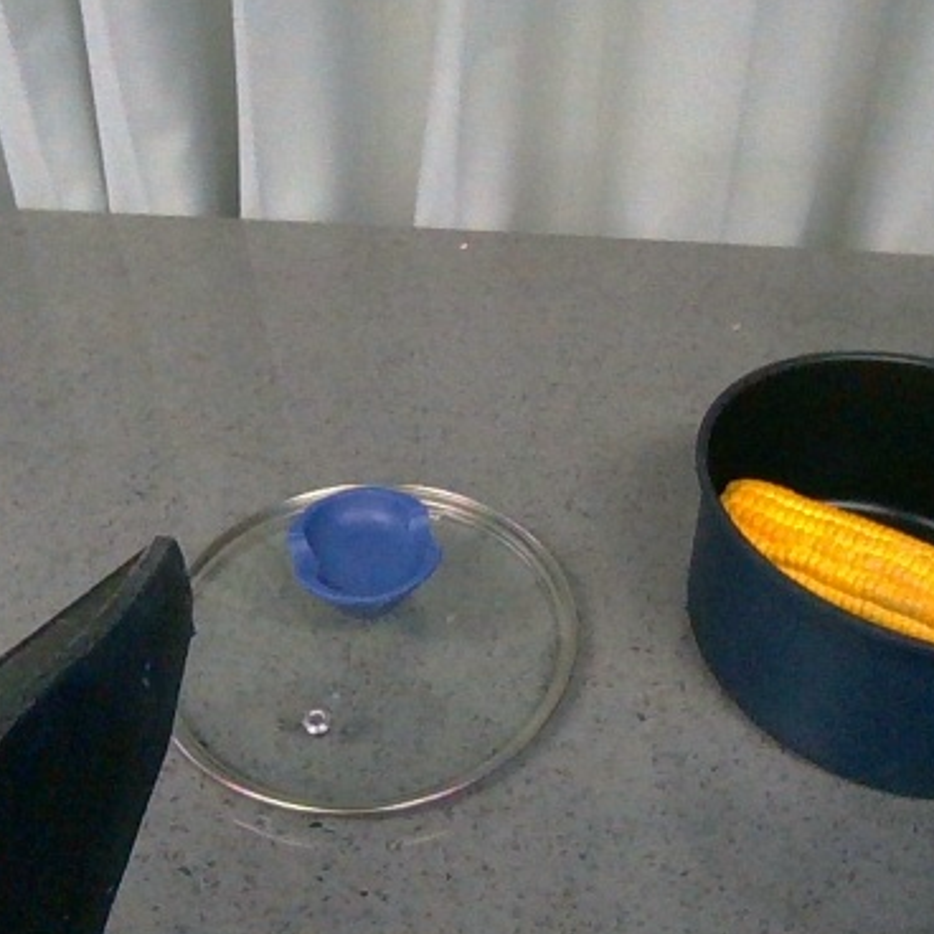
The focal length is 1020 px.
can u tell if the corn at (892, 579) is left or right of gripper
right

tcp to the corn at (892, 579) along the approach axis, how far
0.202 m

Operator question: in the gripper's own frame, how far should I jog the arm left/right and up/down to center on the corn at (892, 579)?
right 0.137 m / down 0.181 m

